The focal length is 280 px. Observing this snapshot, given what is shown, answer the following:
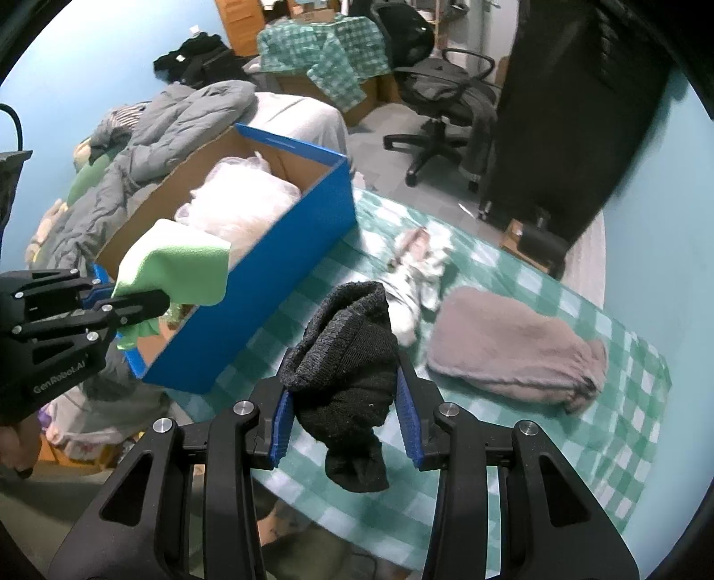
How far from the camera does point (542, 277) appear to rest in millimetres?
288

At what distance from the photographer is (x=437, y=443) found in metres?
0.065

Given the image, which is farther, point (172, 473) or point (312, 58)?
point (312, 58)

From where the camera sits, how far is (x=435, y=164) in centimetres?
133.8

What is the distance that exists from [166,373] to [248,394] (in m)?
0.097

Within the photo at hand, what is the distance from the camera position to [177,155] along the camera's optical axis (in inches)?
30.34

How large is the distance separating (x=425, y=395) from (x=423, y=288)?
8.07 inches

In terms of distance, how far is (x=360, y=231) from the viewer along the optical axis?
0.351 metres

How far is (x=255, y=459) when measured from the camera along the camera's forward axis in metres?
0.063

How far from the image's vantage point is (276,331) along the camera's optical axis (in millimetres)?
307

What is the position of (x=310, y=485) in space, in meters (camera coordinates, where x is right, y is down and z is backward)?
(-0.034, 0.198, -0.226)

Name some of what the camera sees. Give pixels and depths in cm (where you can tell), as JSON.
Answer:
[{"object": "checked table", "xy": [625, 446]}, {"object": "box", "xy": [268, 277], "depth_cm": 27.1}, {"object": "crumpled white patterned cloth", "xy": [415, 277], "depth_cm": 27.4}, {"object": "black cabinet", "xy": [571, 98]}, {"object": "dark grey knit sock", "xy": [348, 353], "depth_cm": 9.9}, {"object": "grey mitten-like pouch", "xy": [518, 353], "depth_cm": 23.1}]

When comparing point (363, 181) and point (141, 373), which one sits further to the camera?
point (363, 181)

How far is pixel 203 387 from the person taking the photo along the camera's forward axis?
0.273 m

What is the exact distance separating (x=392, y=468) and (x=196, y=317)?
9.08 inches

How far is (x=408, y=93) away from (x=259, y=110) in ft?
2.182

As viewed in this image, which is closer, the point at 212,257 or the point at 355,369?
the point at 355,369

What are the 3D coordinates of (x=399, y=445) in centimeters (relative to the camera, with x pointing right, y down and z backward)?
(5.3, 15.2, -23.6)
